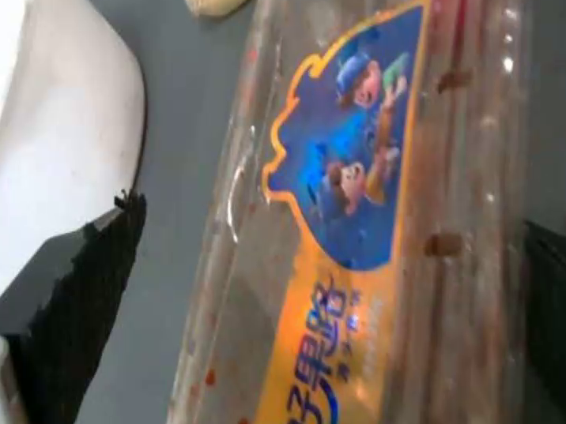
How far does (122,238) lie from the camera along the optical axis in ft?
0.362

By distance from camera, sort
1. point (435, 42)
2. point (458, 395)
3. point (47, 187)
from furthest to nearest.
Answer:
point (47, 187) → point (435, 42) → point (458, 395)

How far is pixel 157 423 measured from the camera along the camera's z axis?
7.54 inches

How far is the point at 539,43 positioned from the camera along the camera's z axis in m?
0.129

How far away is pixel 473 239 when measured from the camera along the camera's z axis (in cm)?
9.3

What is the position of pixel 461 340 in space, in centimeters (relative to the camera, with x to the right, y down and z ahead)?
(4.1, 2.2, 8.9)

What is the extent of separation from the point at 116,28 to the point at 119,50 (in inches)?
2.98

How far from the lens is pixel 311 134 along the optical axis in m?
0.128

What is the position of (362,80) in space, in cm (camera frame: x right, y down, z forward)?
(2.5, -3.1, 12.2)

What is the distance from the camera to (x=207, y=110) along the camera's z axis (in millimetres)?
224

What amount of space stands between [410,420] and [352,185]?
1.94 inches

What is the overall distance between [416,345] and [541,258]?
0.107ft

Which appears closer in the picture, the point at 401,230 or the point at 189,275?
the point at 401,230

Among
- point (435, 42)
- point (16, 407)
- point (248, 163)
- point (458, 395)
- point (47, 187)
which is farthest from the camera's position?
point (47, 187)

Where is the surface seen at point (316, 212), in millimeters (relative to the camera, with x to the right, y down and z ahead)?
(10, 0, 120)

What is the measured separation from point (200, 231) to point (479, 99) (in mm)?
144

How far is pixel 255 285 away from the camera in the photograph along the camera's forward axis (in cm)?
12.6

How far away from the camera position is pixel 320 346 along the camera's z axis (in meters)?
0.107

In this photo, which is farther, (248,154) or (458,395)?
(248,154)

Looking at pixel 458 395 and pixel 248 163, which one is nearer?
pixel 458 395

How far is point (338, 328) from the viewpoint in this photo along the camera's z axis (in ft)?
0.345

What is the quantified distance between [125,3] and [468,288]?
1.091ft

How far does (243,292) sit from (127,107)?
167 mm
